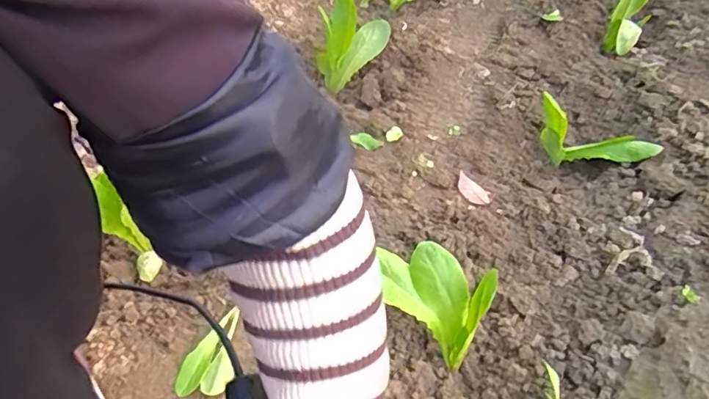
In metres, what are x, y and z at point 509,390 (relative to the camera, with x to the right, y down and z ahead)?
(0.141, 0.174, 0.493)

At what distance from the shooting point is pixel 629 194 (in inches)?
24.82

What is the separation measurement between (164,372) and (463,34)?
730 millimetres

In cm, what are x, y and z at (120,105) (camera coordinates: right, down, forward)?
(-7.5, -3.0, 17.4)

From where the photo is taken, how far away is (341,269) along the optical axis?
0.25 metres

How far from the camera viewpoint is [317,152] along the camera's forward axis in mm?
231

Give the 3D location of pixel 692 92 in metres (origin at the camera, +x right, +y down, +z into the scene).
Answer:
(0.487, -0.155, 0.779)

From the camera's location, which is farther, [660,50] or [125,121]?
[660,50]

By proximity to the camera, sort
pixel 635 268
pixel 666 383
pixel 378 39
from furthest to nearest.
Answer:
pixel 378 39, pixel 635 268, pixel 666 383

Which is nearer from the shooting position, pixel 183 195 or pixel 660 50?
pixel 183 195

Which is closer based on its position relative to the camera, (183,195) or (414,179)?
(183,195)

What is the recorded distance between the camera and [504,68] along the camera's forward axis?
86.0 centimetres

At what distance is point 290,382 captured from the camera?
0.26 meters

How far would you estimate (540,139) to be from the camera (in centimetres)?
74.0

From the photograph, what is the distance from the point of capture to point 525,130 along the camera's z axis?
29.30 inches

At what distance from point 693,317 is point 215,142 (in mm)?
465

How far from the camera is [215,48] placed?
185 mm

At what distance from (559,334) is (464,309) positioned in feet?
0.37

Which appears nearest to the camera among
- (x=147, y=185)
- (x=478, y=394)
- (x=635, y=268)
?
(x=147, y=185)

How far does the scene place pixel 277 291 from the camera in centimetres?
25.2

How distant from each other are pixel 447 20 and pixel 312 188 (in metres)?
0.85

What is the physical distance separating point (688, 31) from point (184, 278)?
885 millimetres

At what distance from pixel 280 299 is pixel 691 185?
1.835 feet
